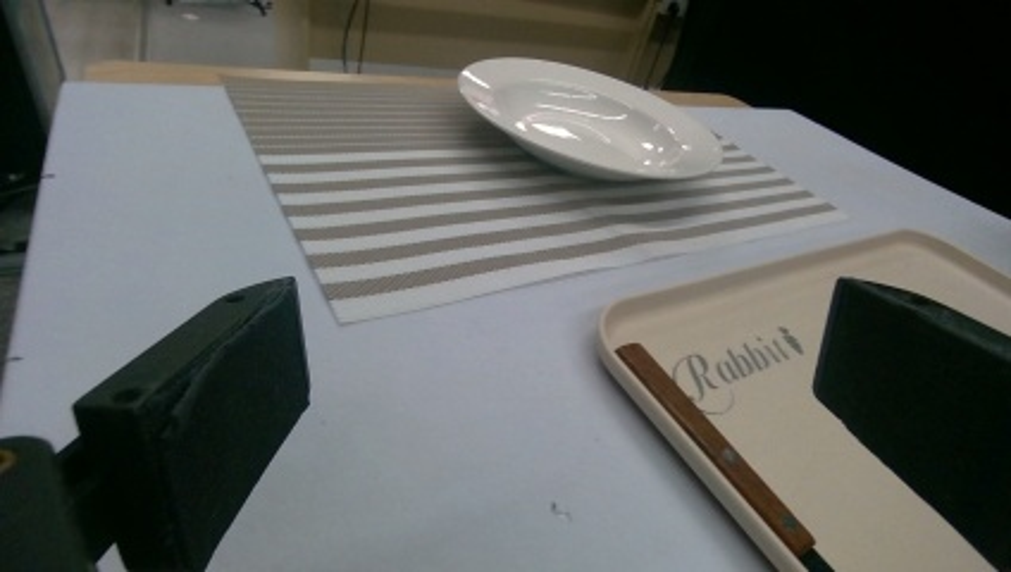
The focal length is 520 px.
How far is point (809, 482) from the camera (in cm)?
20.7
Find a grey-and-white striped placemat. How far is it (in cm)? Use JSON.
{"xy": [437, 220], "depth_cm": 29.6}
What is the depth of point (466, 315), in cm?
24.0
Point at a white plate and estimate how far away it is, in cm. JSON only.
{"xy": [580, 117], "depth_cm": 46.2}
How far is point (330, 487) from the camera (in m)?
0.165
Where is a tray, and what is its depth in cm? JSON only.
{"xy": [728, 327], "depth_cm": 27.5}
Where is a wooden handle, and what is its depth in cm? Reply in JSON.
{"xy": [633, 353], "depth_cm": 22.4}
